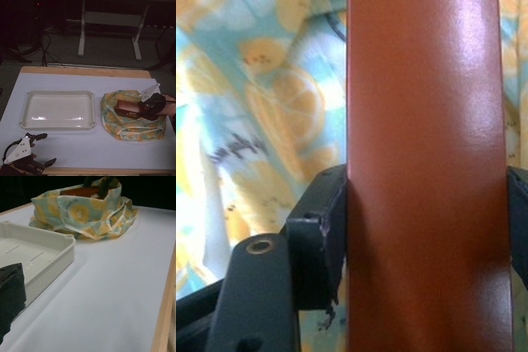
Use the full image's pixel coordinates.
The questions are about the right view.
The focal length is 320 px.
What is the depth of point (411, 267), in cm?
8.8
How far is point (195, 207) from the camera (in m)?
0.148
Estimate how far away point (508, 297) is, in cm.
8.7
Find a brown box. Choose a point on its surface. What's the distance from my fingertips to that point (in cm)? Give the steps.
Where the fingertips would meet: at (419, 194), depth ≈ 11.2 cm
Brown box: at (426, 177), depth ≈ 9.1 cm
Ahead = object depth - fingertip depth = 9.1 - 11.2 = -2.1 cm
Right of the fingertips ≈ 0.0 cm
Down from the fingertips ≈ -0.6 cm
Straight-line distance = √(ahead² + right² + down²) = √((-2.1)² + 0.0² + (-0.6)²) = 2.2 cm
